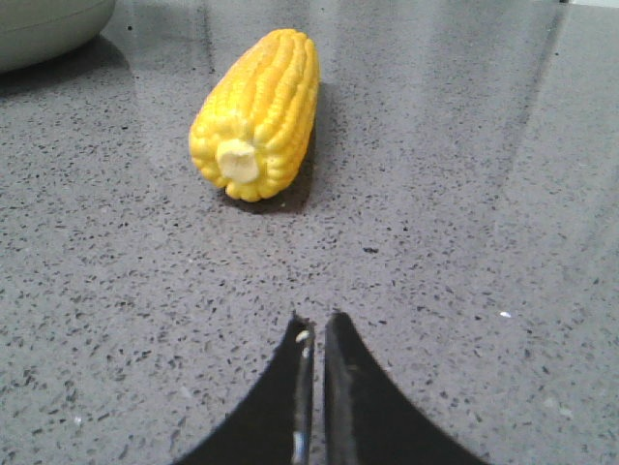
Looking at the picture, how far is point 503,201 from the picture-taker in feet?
0.765

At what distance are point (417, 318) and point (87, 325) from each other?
11.5 cm

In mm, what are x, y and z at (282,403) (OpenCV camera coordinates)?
(-5, 30, 78)

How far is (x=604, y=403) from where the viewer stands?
148 mm

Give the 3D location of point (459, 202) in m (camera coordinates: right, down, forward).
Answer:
(0.071, -0.009, 0.230)

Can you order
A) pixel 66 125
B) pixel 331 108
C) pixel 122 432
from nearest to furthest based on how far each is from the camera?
pixel 122 432 < pixel 66 125 < pixel 331 108

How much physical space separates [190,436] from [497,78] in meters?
0.332

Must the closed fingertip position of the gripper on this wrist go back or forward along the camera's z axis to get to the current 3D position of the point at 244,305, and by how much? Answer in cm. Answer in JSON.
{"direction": "forward", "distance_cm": 5.5}

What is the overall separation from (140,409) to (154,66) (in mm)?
276

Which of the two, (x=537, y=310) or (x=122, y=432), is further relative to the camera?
(x=537, y=310)

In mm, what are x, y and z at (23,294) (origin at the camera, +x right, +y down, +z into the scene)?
(-104, 26, 172)

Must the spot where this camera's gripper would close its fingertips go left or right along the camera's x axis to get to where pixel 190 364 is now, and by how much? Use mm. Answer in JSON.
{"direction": "left", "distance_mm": 40}

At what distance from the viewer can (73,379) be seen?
146 millimetres

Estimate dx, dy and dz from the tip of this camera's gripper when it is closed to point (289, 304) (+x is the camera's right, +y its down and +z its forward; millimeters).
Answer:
(-9, -2, 56)

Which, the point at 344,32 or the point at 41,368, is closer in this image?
the point at 41,368

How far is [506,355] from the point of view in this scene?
161 millimetres

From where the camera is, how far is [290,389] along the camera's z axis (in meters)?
0.082

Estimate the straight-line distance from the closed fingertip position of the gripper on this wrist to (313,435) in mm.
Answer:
35

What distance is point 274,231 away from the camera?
0.677 feet

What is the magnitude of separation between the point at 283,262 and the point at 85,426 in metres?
0.088

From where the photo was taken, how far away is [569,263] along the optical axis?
19.8cm

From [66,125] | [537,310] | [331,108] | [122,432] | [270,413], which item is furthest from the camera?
[331,108]

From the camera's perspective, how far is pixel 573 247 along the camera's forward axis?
0.207m

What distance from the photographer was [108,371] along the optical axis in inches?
5.85

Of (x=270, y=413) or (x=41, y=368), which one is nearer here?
(x=270, y=413)

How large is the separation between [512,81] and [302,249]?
250mm

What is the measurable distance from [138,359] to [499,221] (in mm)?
163
